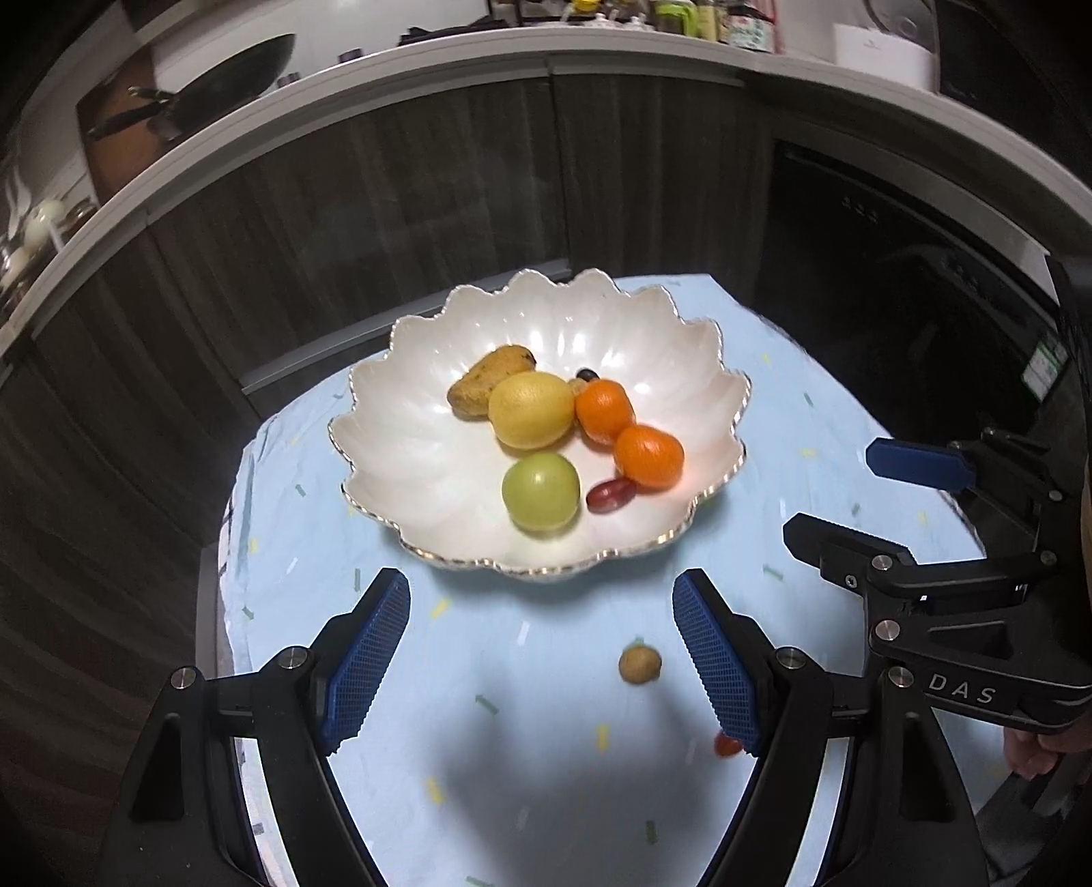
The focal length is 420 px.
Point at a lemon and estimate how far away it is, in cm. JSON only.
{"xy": [532, 411], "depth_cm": 27.3}
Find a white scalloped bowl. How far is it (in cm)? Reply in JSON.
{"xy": [426, 469], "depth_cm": 30.2}
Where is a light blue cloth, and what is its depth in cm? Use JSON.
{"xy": [547, 789], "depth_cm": 17.2}
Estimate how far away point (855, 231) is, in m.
0.436
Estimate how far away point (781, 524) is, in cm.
25.1
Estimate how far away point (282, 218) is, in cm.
40.6
